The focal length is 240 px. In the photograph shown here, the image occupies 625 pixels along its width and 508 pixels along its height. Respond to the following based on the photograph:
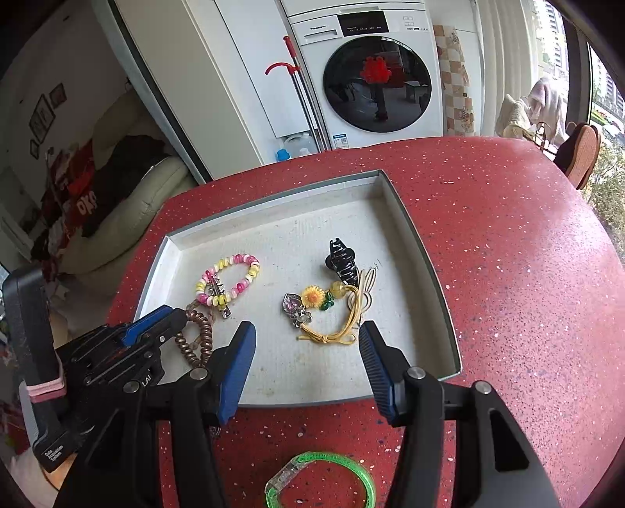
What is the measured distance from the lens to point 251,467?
0.134 meters

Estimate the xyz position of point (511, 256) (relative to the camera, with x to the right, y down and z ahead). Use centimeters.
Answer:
(19.7, -1.0, 16.7)

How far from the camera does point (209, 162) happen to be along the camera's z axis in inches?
36.83

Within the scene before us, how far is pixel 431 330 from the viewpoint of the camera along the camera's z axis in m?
0.154

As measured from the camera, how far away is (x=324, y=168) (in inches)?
13.12

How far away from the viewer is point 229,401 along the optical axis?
7.3 cm

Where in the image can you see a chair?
[582,152]

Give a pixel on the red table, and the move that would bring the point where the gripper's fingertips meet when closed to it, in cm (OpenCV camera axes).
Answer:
(508, 274), offset (18.2, -3.0, 3.1)

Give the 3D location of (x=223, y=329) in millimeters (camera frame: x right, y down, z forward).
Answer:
(-78, 59, 215)

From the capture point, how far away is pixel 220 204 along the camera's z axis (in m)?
0.365

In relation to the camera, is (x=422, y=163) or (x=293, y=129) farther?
(x=293, y=129)

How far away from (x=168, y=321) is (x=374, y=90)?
1148 mm

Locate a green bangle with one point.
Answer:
[320,481]

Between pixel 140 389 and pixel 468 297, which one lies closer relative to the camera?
pixel 140 389

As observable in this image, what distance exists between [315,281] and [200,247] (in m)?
0.179

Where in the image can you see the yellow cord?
[332, 332]

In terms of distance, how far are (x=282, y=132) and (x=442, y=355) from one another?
1253 millimetres

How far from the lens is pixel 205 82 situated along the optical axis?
62.4 cm

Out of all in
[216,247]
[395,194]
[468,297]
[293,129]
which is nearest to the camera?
[468,297]

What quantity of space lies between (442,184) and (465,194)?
0.103 ft

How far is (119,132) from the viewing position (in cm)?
96.2

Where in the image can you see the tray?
[273,260]
